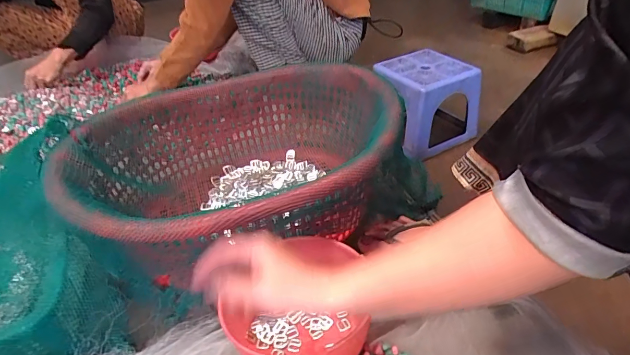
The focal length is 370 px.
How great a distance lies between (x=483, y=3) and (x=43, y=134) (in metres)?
1.894

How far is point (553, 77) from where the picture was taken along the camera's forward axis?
1.033 feet

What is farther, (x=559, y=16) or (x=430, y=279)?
(x=559, y=16)

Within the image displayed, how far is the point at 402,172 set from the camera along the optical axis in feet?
2.097

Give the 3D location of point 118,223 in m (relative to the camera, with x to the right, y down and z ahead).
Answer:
(-0.228, 0.053, 0.429)

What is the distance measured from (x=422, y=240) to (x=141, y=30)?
1461 mm

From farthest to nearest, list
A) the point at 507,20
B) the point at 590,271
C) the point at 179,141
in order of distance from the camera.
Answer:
the point at 507,20 > the point at 179,141 > the point at 590,271

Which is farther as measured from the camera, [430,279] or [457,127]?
[457,127]

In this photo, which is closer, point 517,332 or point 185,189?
point 517,332

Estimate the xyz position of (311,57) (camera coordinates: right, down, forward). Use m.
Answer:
(-0.010, -0.338, 1.044)

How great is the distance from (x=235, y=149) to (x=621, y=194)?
26.96 inches

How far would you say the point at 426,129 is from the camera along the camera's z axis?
3.252 feet

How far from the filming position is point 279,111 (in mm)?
786

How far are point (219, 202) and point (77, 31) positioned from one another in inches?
30.74

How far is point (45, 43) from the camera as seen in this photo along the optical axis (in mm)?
1289

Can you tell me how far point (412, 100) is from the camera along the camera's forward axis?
91.1cm

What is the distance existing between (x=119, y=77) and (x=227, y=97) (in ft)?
2.269

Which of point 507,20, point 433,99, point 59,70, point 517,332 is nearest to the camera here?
point 517,332

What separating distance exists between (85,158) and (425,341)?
544 mm

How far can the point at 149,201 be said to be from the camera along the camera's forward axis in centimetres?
68.1

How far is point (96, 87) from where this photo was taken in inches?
44.53

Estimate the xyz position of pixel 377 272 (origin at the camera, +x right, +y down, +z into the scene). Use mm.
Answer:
(55, 83, 322)

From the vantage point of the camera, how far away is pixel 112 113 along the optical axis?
0.613 m
